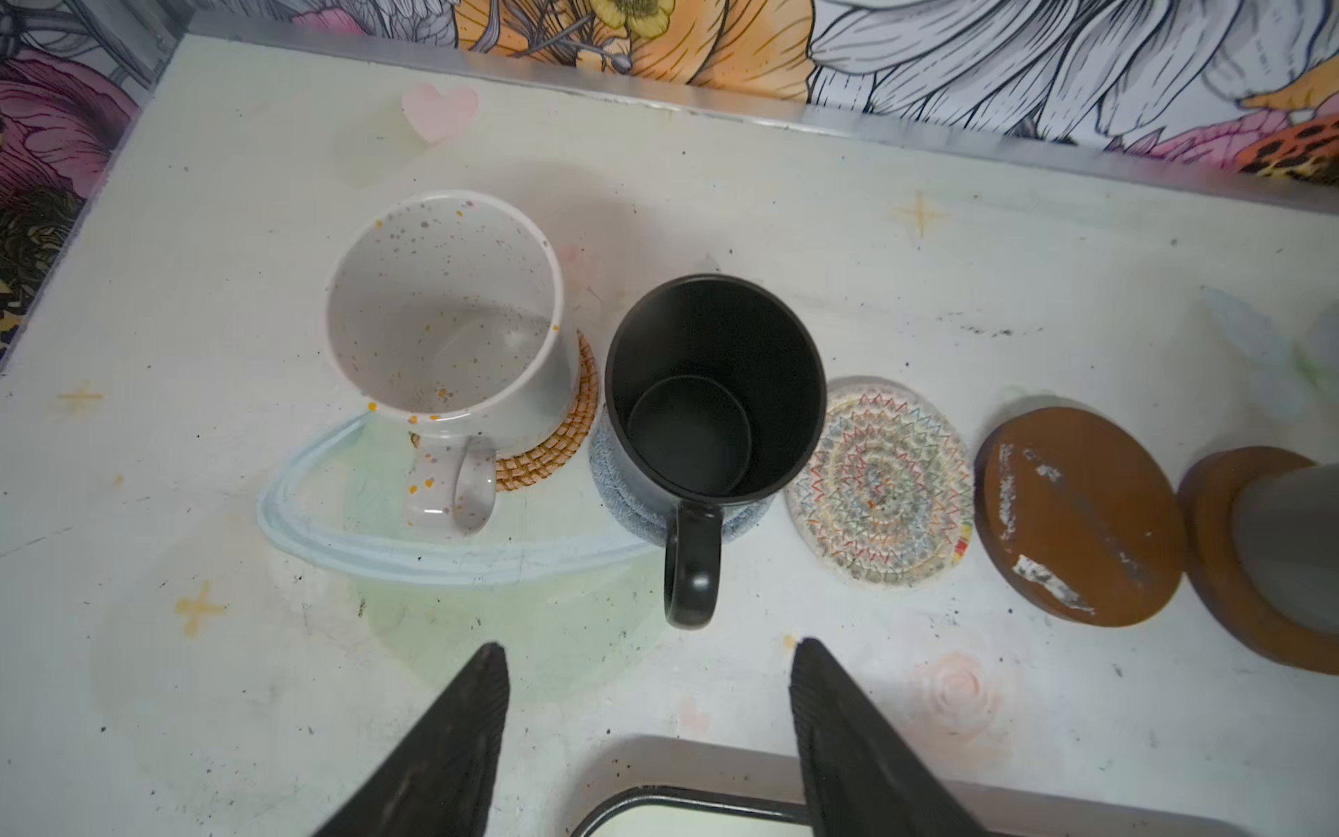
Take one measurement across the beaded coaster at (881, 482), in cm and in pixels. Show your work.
Actual size ~ 10.5 cm
Edge pixels: (852, 576), (925, 399)
Apparent size = sqrt((925 - 852)**2 + (576 - 399)**2) = 191 px
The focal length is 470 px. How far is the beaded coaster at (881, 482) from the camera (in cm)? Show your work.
Distance from the camera = focal length * actual size / apparent size = 470 * 10.5 / 191 = 25.8 cm
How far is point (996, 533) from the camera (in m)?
0.248
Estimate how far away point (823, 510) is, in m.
0.253
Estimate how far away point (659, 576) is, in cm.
24.7
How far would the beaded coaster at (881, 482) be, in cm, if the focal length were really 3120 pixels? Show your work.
Distance from the camera = focal length * actual size / apparent size = 3120 * 10.5 / 191 = 171.5 cm
